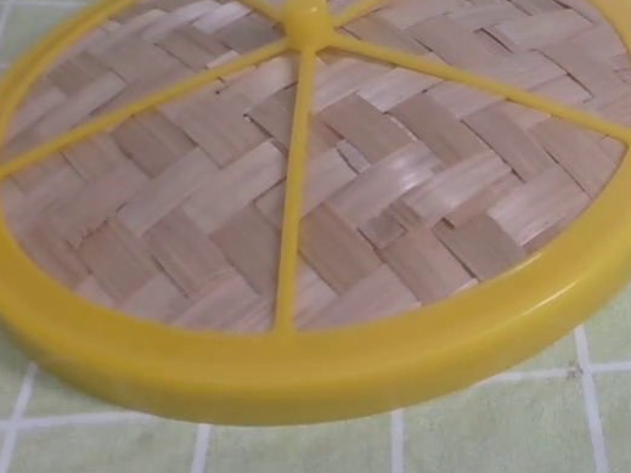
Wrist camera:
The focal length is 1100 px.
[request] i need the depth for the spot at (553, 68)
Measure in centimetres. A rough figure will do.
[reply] The spot at (553, 68) has a depth from the camera of 34 centimetres.
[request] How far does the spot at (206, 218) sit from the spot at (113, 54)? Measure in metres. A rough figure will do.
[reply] A string stretched from the spot at (113, 54) to the spot at (206, 218) would measure 0.09 metres.
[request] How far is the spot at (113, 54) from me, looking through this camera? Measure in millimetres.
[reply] The distance from the camera to the spot at (113, 54) is 377 millimetres.
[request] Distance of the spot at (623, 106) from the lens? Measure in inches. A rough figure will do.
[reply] The distance between the lens and the spot at (623, 106) is 13 inches.
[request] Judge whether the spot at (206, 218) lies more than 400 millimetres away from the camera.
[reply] no
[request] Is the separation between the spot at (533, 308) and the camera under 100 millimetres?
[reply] no
